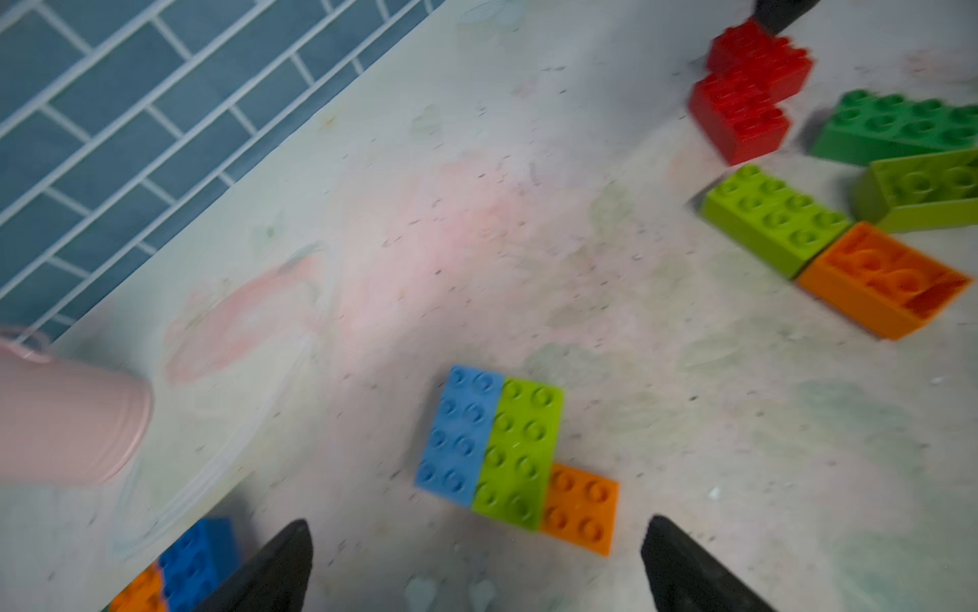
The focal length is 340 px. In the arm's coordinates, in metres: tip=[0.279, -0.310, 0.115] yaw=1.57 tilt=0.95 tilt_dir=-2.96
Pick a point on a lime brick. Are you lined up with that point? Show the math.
Lime brick: at (514, 479)
Spot straight below the gripper: (514, 517)
Gap right in the picture ≈ 0.000 m
Gap up in the picture ≈ 0.014 m
Picture right, in the arm's axes = (cos(yaw), sin(yaw)) = (cos(1.57), sin(1.57)) = (0.001, 1.000)
Picture up, in the arm's axes = (-sin(yaw), cos(yaw)) = (-1.000, 0.001)
Move = gap right × picture right + gap up × picture up = 0.000 × (0.001, 1.000) + 0.014 × (-1.000, 0.001) = (-0.014, 0.000) m
Goal = tip + move = (0.279, -0.310) + (-0.014, 0.000) = (0.265, -0.310) m
Distance to move = √((-0.014)² + 0.000²) = 0.014 m
Lined up (within 0.02 m)? 0.014 < 0.02, so yes
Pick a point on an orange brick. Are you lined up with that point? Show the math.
Orange brick: at (582, 495)
Spot straight below the gripper: (514, 517)
Gap right in the picture ≈ 0.030 m
Gap up in the picture ≈ 0.008 m
Picture right, in the arm's axes = (cos(yaw), sin(yaw)) = (cos(1.57), sin(1.57)) = (0.001, 1.000)
Picture up, in the arm's axes = (-sin(yaw), cos(yaw)) = (-1.000, 0.001)
Move = gap right × picture right + gap up × picture up = 0.030 × (0.001, 1.000) + 0.008 × (-1.000, 0.001) = (-0.008, 0.030) m
Goal = tip + move = (0.279, -0.310) + (-0.008, 0.030) = (0.271, -0.280) m
Distance to move = √((-0.008)² + 0.030²) = 0.031 m
Lined up (within 0.02 m)? 0.031 ≥ 0.02, so no
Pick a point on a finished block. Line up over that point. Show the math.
Finished block: at (765, 215)
Spot straight below the gripper: (514, 517)
Gap right in the picture ≈ 0.148 m
Gap up in the picture ≈ 0.142 m
Picture right, in the arm's axes = (cos(yaw), sin(yaw)) = (cos(1.57), sin(1.57)) = (0.001, 1.000)
Picture up, in the arm's axes = (-sin(yaw), cos(yaw)) = (-1.000, 0.001)
Move = gap right × picture right + gap up × picture up = 0.148 × (0.001, 1.000) + 0.142 × (-1.000, 0.001) = (-0.142, 0.148) m
Goal = tip + move = (0.279, -0.310) + (-0.142, 0.148) = (0.137, -0.162) m
Distance to move = √((-0.142)² + 0.148²) = 0.205 m
Already lined up (within 0.02 m)? 0.205 ≥ 0.02, so no
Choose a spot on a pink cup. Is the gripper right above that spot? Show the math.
Pink cup: at (76, 411)
Spot straight below the gripper: (514, 517)
Gap right in the picture ≈ -0.323 m
Gap up in the picture ≈ 0.063 m
Picture right, in the arm's axes = (cos(yaw), sin(yaw)) = (cos(1.57), sin(1.57)) = (0.001, 1.000)
Picture up, in the arm's axes = (-sin(yaw), cos(yaw)) = (-1.000, 0.001)
Move = gap right × picture right + gap up × picture up = -0.323 × (0.001, 1.000) + 0.063 × (-1.000, 0.001) = (-0.063, -0.323) m
Goal = tip + move = (0.279, -0.310) + (-0.063, -0.323) = (0.216, -0.633) m
Distance to move = √((-0.063)² + (-0.323)²) = 0.329 m
Lined up (within 0.02 m)? 0.329 ≥ 0.02, so no
